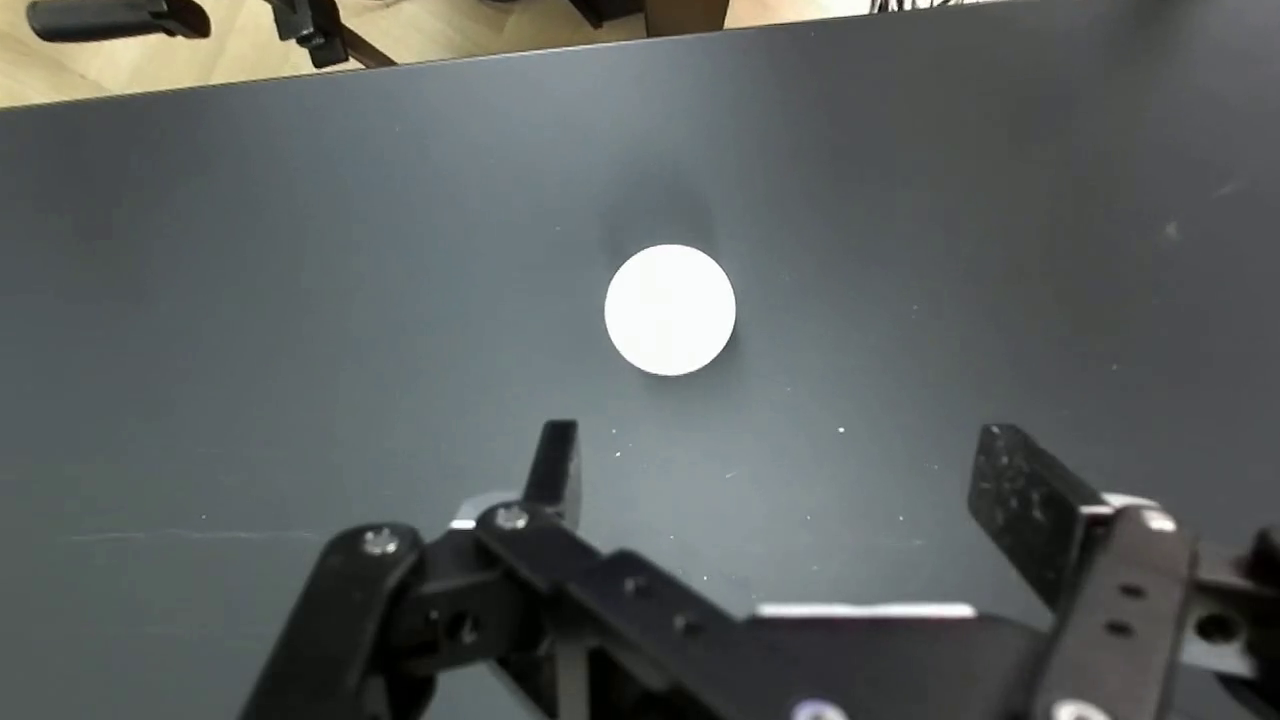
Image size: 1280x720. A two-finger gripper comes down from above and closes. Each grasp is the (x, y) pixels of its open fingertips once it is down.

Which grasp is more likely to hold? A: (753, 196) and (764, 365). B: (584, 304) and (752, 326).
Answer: B

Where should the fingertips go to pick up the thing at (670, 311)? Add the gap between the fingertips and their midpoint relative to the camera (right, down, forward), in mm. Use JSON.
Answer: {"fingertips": [[585, 310], [753, 299]], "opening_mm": 77, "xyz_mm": [11, -27, 336]}

